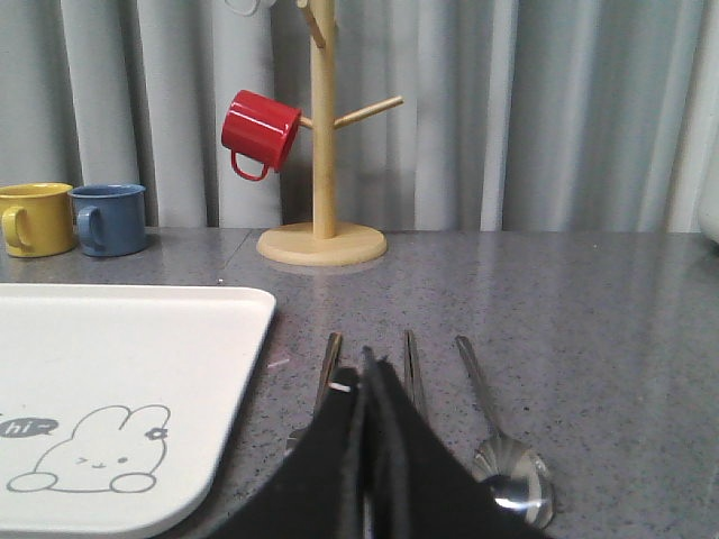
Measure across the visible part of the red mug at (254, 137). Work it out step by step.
True size ~ 7.0 cm
Opposite edges: (222, 125), (289, 150)
Size in the image = sqrt((289 - 222)**2 + (150 - 125)**2) = 72 px
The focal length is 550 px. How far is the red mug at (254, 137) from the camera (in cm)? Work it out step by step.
Distance = focal length * true size / size in the image = 550 * 7.0 / 72 = 53.5 cm
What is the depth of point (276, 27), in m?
0.680
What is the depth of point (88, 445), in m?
0.286
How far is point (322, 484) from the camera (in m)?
0.072
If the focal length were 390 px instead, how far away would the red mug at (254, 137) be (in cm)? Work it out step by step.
Distance = focal length * true size / size in the image = 390 * 7.0 / 72 = 37.9 cm
